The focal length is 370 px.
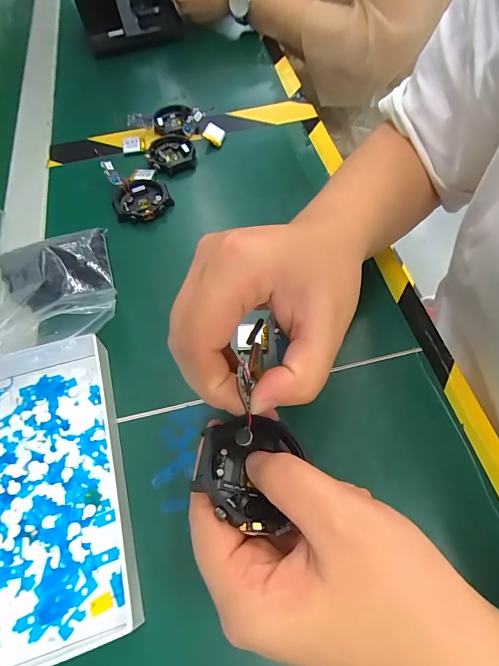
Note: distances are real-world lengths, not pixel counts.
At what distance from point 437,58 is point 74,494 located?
367 millimetres

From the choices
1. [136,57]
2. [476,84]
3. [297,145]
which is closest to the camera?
[476,84]

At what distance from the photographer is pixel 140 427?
252mm

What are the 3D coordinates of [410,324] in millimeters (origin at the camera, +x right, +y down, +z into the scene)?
(124, -6, 279)

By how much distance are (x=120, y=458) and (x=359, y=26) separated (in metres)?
0.541

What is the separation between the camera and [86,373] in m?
0.270

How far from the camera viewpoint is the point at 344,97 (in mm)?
522

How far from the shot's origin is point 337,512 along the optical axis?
12.8 cm

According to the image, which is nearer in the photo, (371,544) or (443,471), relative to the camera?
(371,544)

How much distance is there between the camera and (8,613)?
0.200 m

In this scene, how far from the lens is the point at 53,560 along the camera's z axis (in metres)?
0.212

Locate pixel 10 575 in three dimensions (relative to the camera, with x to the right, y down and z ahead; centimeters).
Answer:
(-13.5, 13.7, 20.8)

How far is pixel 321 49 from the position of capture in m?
0.475

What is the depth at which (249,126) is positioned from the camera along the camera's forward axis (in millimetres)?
409

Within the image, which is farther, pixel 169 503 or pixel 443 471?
pixel 443 471

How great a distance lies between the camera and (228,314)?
140mm

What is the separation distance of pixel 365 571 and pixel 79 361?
231 millimetres

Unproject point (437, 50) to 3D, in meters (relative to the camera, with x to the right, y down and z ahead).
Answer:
(0.124, -0.186, 0.241)

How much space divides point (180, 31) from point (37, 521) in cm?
59.2

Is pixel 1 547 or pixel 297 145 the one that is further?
pixel 297 145

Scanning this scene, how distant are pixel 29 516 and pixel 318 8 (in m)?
0.600

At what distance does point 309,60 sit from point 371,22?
89 mm

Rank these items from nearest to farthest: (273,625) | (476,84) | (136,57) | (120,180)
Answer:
(273,625), (476,84), (120,180), (136,57)
